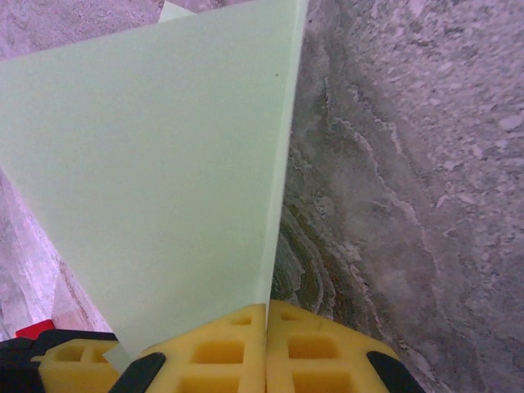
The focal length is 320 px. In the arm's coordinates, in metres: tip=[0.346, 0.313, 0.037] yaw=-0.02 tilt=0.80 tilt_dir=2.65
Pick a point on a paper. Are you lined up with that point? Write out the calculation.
Paper: pixel (144, 151)
Where the gripper would land, going straight down: (302, 298)
Error right in the image ≈ -0.029 m
Error up in the image ≈ 0.049 m
Image right, in the arm's axes = (cos(yaw), sin(yaw)) = (cos(-0.02), sin(-0.02)) = (1.000, -0.020)
Image up, in the arm's axes = (-sin(yaw), cos(yaw)) = (0.020, 1.000)
Move = error right × image right + error up × image up = -0.029 × (1.000, -0.020) + 0.049 × (0.020, 1.000) = (-0.028, 0.050) m
Target = tip + move = (0.346, 0.313) + (-0.028, 0.050) = (0.318, 0.363) m
Distance to move = √((-0.028)² + 0.050²) = 0.057 m
Lined up (within 0.02 m)? 0.057 ≥ 0.02, so no
